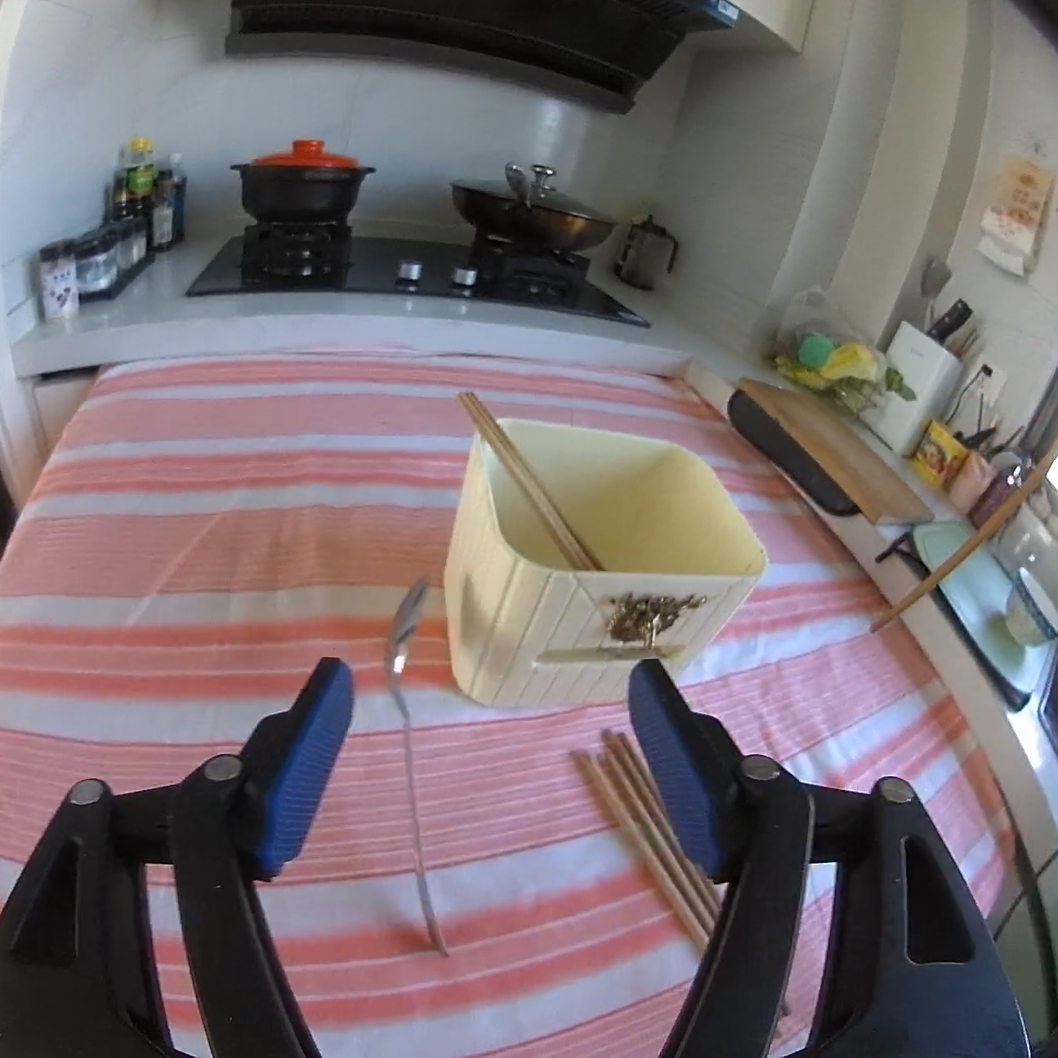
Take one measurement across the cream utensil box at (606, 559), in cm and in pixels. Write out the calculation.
True size ≈ 17.6 cm
Edges: (587, 703), (624, 435)
Apparent size = √((624 − 587)² + (703 − 435)²) = 271 px
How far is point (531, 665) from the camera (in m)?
0.266
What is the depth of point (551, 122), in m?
0.877
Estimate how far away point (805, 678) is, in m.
0.360
